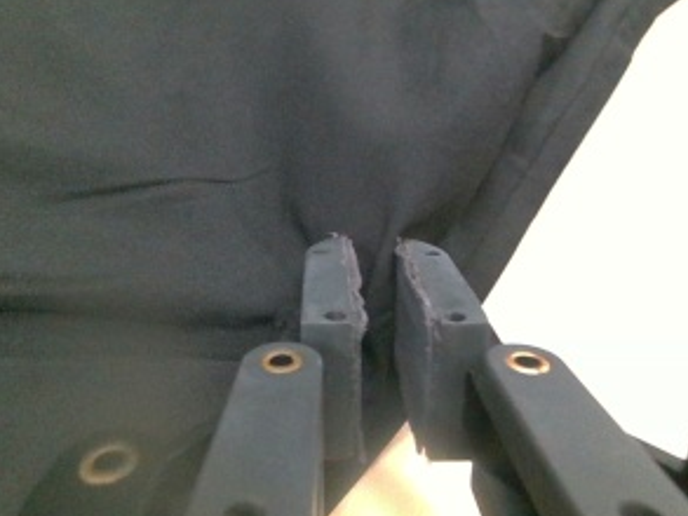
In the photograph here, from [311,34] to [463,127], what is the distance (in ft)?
0.188

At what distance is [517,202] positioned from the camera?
140mm

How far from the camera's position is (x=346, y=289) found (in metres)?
0.092

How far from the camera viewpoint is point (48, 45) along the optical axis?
0.522 feet

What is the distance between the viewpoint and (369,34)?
0.161 m

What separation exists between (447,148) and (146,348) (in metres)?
0.097

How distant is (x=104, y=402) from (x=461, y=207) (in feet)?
0.349

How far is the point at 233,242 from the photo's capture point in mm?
144

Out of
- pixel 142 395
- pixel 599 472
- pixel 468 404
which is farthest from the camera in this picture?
pixel 142 395

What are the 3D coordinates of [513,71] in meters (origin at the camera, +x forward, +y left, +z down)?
(0.152, -0.050, -0.056)

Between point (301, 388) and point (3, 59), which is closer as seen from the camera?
point (301, 388)

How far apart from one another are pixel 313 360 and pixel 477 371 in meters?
0.024

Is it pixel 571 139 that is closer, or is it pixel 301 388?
pixel 301 388

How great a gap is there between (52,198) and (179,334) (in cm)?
5.7

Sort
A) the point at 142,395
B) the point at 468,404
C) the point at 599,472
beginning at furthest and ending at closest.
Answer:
the point at 142,395 → the point at 468,404 → the point at 599,472

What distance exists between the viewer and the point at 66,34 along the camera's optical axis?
0.526ft

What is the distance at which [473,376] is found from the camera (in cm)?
7.7

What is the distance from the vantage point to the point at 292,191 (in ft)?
0.486

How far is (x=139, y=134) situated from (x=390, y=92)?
0.255 ft

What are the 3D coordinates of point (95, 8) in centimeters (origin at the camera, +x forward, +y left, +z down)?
(16.3, 8.2, -8.2)

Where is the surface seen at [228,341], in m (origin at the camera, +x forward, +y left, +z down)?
(0.137, 0.031, 0.022)

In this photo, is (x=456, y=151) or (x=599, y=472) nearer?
(x=599, y=472)

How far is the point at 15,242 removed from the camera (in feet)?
0.448
